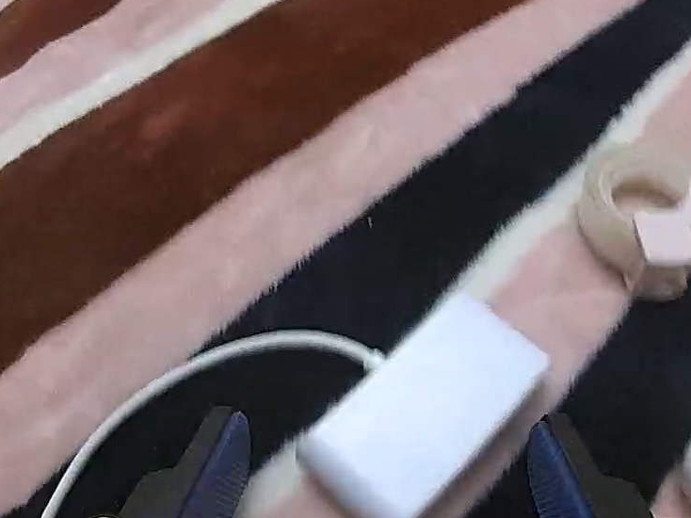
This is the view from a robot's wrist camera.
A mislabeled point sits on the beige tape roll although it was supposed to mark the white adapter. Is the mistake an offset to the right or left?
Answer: right
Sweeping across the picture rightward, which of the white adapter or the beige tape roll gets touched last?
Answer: the beige tape roll
